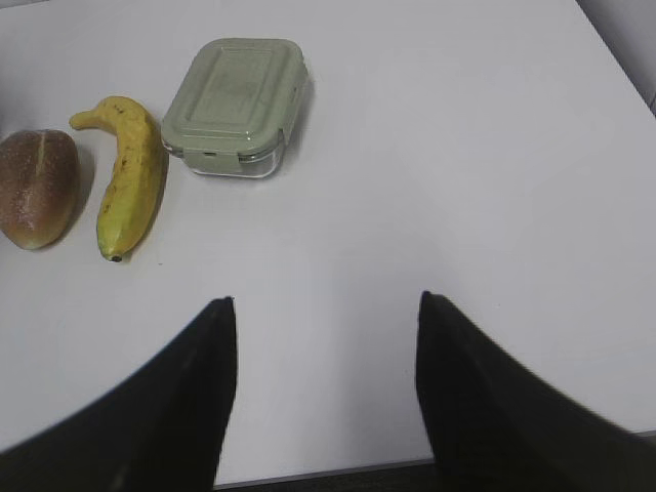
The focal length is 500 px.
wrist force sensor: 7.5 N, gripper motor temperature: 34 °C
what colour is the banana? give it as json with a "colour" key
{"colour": "yellow"}
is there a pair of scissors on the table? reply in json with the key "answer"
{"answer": "no"}
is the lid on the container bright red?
no, the container's lid is a greyish green.
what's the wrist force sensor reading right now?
the wrist force sensor reads 7.5 N.
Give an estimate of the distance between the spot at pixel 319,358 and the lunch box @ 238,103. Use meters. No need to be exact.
Roughly 0.22 m in a straight line.
